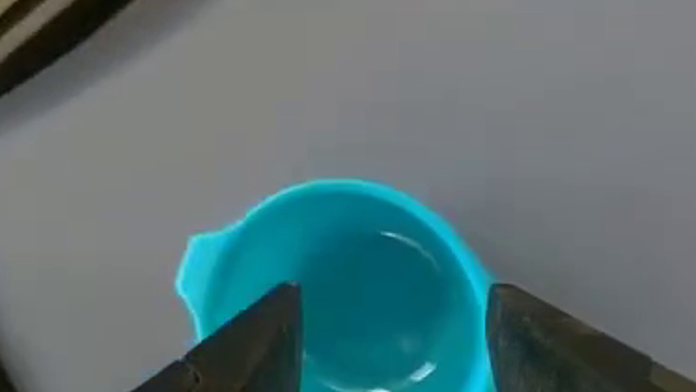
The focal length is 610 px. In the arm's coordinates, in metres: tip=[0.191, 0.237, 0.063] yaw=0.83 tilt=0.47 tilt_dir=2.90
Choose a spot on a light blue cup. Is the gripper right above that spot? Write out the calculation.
Light blue cup: at (355, 327)
Going straight down, the gripper lands at: (431, 282)
Error right in the image: about -0.023 m
Error up in the image: about -0.013 m
Image right, in the arm's axes = (cos(yaw), sin(yaw)) = (cos(0.83), sin(0.83)) = (0.675, 0.738)
Image up, in the arm's axes = (-sin(yaw), cos(yaw)) = (-0.738, 0.675)
Move = error right * image right + error up * image up = -0.023 * (0.675, 0.738) + (-0.013) * (-0.738, 0.675) = (-0.006, -0.026) m
Goal = tip + move = (0.191, 0.237) + (-0.006, -0.026) = (0.185, 0.211) m
Distance to move = sqrt((-0.006)^2 + (-0.026)^2) = 0.027 m
Lined up (within 0.02 m)? 0.027 >= 0.02, so no
